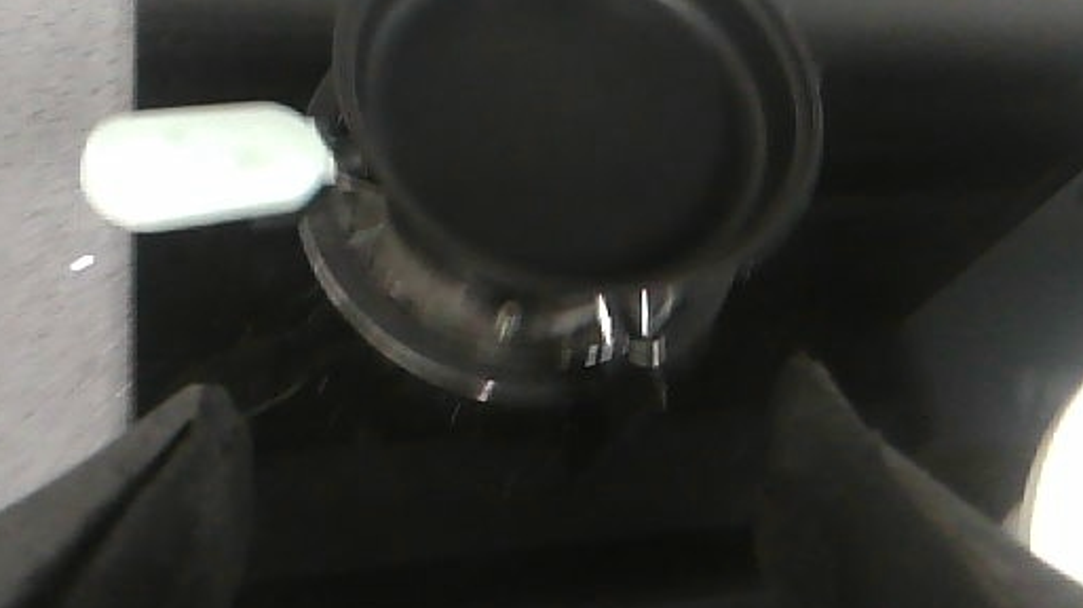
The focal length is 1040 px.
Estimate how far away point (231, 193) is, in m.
0.312
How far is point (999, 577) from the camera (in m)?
0.078
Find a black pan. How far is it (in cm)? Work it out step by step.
Pixel: (581, 110)
Opposite edges: (344, 116), (808, 63)
Span in the image = √((808 - 344)² + (116 - 63)²) = 467 px
Real span ≈ 16.2 cm
Distance = focal length · real span / span in the image = 1040 · 16.2 / 467 = 36.1 cm
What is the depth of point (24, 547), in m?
0.077
